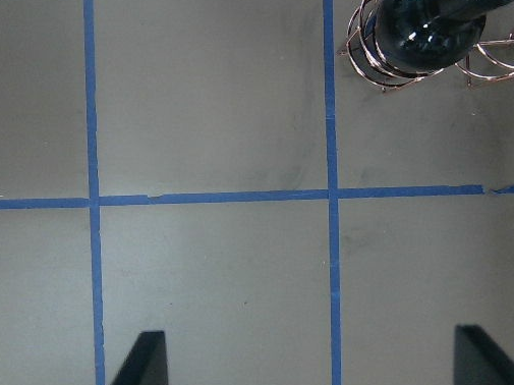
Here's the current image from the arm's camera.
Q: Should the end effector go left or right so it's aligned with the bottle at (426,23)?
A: right
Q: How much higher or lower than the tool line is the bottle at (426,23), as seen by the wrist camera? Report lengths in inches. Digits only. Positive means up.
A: 5.3
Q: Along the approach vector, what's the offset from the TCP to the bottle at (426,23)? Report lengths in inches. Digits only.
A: 5.9
